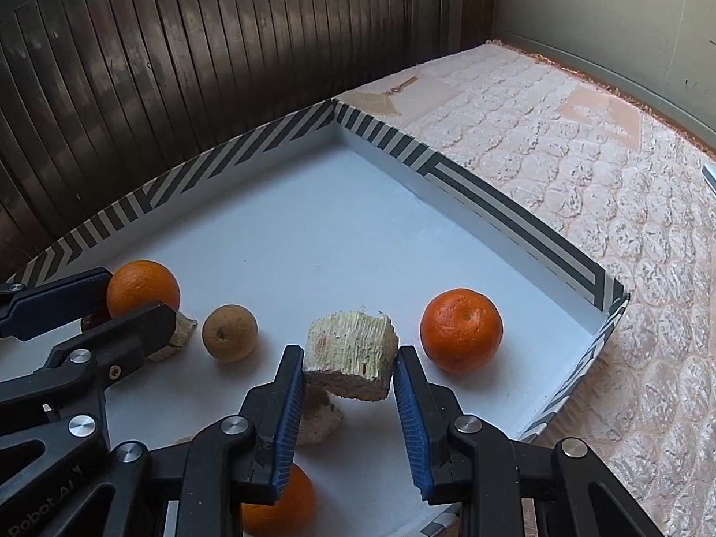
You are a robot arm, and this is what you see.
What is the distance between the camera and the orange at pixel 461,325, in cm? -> 12.7 cm, roughly.
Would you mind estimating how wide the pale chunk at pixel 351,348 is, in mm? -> Probably around 29 mm.
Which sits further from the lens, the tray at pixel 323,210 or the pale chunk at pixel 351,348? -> The tray is farther.
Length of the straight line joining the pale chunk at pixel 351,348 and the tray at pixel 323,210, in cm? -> 12.2 cm or so.
